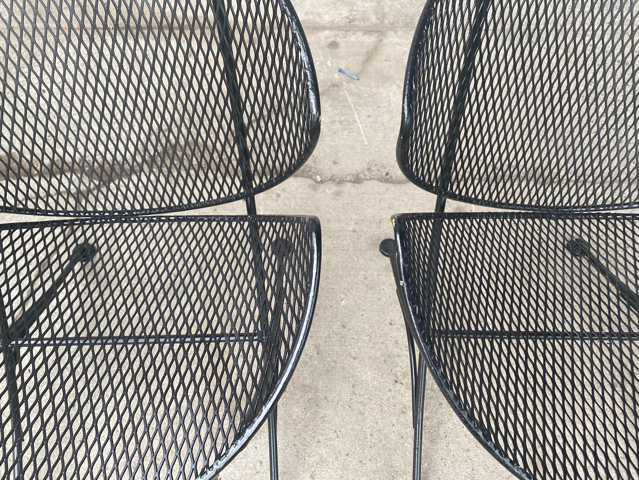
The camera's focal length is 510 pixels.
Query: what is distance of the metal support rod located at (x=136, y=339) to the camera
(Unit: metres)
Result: 0.714 metres
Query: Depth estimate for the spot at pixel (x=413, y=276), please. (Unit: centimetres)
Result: 72.5 centimetres
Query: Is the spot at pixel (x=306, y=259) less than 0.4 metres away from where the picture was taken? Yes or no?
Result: no
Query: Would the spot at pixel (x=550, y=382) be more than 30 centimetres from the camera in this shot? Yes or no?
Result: yes
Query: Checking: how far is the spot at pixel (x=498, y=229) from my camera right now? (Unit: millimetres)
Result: 793 millimetres
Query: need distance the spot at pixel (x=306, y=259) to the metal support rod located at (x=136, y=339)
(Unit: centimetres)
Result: 26.2 centimetres
